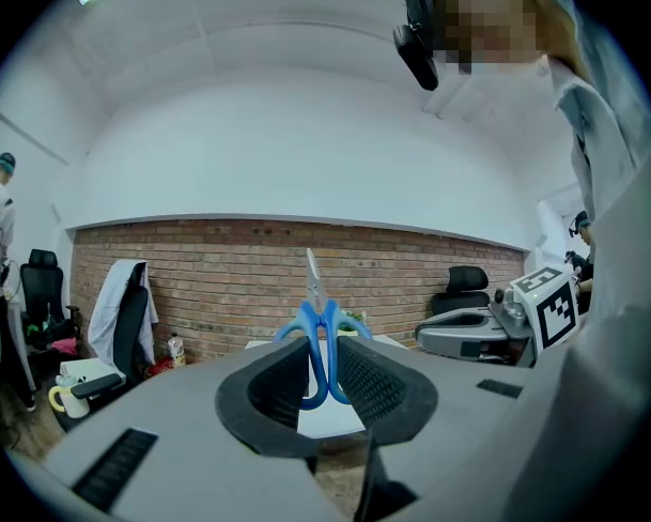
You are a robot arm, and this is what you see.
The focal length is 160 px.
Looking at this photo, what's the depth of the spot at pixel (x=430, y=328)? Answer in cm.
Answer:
The spot at pixel (x=430, y=328) sits about 17.0 centimeters away.
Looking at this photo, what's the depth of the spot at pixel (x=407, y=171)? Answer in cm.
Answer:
The spot at pixel (x=407, y=171) sits about 100.4 centimeters away.
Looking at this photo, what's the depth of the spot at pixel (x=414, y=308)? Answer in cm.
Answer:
The spot at pixel (x=414, y=308) sits about 105.2 centimeters away.
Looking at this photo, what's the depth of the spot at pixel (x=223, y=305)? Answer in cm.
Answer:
The spot at pixel (x=223, y=305) sits about 85.8 centimeters away.
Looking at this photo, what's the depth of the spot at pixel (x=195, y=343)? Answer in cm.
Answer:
The spot at pixel (x=195, y=343) sits about 79.6 centimeters away.
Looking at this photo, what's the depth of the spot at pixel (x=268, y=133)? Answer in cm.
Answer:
The spot at pixel (x=268, y=133) sits about 87.9 centimeters away.
